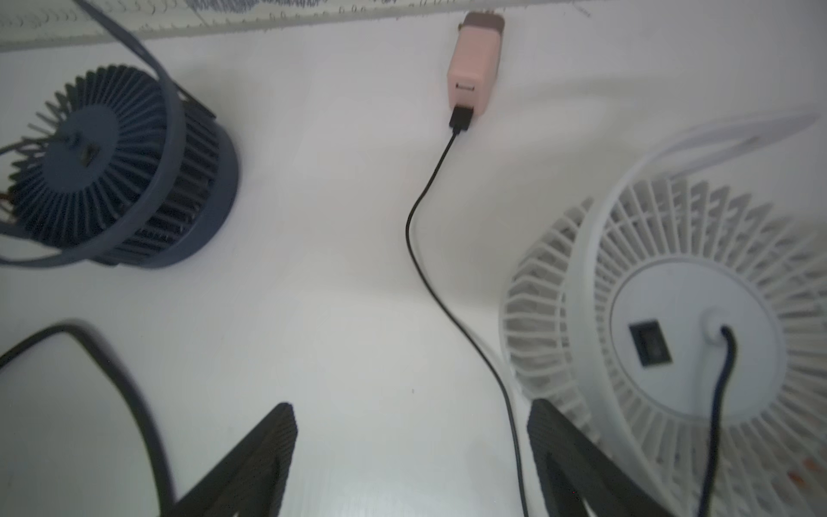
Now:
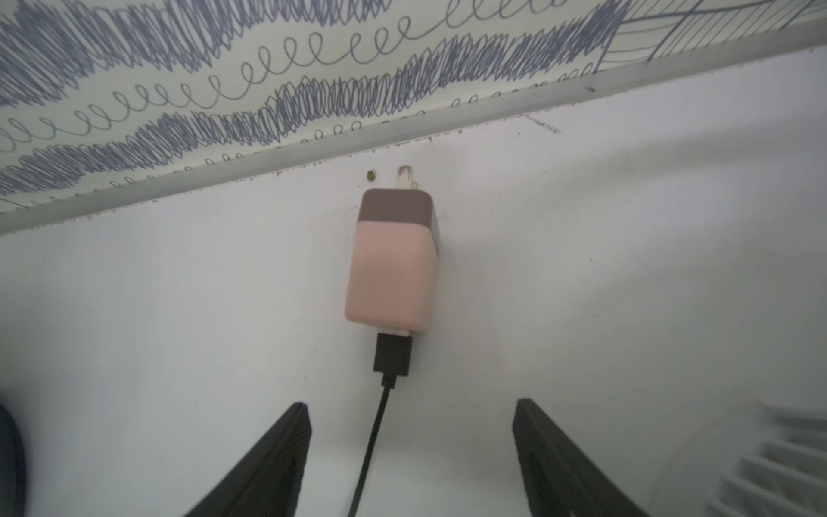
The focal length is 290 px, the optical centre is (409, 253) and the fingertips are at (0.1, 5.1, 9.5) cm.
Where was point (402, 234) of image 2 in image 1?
[486, 35]
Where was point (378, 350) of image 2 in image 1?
[452, 116]
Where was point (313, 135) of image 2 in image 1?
[419, 2]
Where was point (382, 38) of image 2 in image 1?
out of view
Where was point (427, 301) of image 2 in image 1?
[491, 75]
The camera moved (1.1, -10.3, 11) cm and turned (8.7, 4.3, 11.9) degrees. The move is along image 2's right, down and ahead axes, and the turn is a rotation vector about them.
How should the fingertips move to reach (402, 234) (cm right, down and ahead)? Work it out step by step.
Same point in image 1: (486, 35)
Lens distortion: small, but non-square pixels can throw off triangulation
Depth by eye ≈ 10.5 cm
Right of the camera = (x − centre x) × depth / focal length = (402 − 409) × 10.5 / 290 = -0.3 cm
Down from the camera = (y − centre y) × depth / focal length = (234 − 253) × 10.5 / 290 = -0.7 cm
Offset = (right, down, depth) − fingertips = (-0.3, -0.7, 10.5) − (0.1, 5.1, 9.5) = (-0.4, -5.8, 1.0) cm
Would closing now pinch that exact spot? no
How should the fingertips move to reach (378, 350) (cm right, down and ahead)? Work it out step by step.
Same point in image 1: (452, 116)
Lens distortion: small, but non-square pixels can throw off triangulation
Depth by eye ≈ 11.3 cm
Right of the camera ≈ -1.2 cm
Down from the camera ≈ 3.5 cm
Offset = (right, down, depth) − fingertips = (-1.2, 3.5, 11.3) − (0.1, 5.1, 9.5) = (-1.3, -1.6, 1.8) cm
Would closing now pinch that exact spot? no
